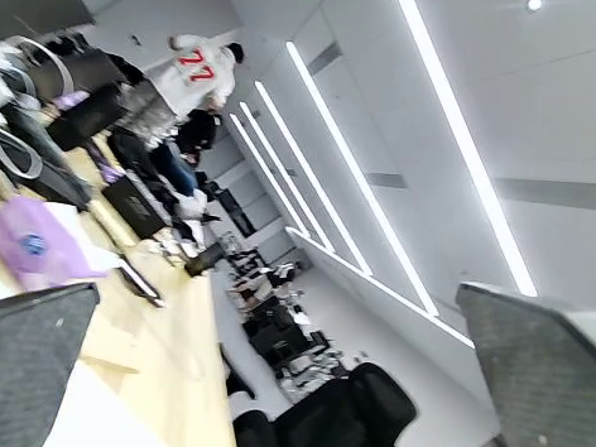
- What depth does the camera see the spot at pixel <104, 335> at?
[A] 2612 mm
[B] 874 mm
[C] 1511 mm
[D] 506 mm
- [D]
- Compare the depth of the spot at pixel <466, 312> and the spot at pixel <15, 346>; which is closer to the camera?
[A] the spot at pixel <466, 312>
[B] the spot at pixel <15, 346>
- [B]
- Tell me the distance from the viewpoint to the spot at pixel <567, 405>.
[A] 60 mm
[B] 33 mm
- [A]
